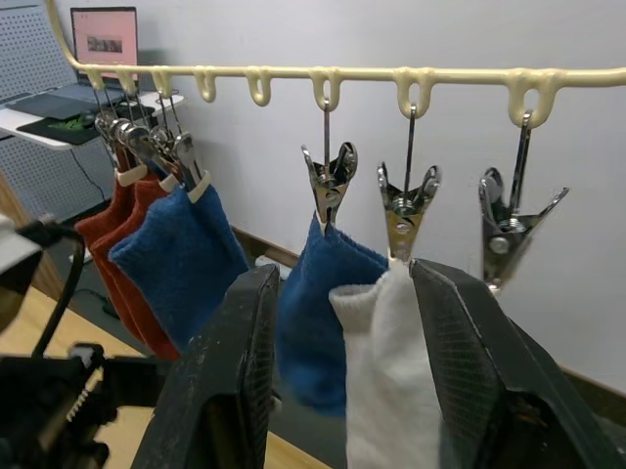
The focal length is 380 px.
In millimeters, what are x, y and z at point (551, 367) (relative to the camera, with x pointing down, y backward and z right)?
(23, -62, 40)

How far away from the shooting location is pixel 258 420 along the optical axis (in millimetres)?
69

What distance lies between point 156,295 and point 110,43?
3.771ft

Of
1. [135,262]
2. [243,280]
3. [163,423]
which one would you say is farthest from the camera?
[135,262]

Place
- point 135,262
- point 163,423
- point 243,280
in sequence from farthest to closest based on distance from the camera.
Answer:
point 135,262
point 243,280
point 163,423

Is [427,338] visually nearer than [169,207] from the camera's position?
Yes

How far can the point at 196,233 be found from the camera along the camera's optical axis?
0.923 feet

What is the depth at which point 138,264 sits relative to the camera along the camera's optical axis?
0.264 m

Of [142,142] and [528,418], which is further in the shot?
[142,142]

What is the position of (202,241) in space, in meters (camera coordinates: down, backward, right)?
(0.010, -0.287, -0.081)

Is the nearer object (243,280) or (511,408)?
(511,408)

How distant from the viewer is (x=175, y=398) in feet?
0.195

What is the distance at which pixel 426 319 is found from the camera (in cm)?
9.5

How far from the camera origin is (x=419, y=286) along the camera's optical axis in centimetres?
10.4

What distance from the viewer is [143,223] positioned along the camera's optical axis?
272 mm

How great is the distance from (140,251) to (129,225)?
38 mm

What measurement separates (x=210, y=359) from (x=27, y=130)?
1.183 meters

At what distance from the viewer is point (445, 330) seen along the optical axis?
0.081m

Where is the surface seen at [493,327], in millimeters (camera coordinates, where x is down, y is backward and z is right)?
(18, -68, 33)

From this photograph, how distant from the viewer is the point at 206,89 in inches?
10.90

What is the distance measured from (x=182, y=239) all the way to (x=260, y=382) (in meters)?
0.222

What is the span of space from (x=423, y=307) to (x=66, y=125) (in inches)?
44.70
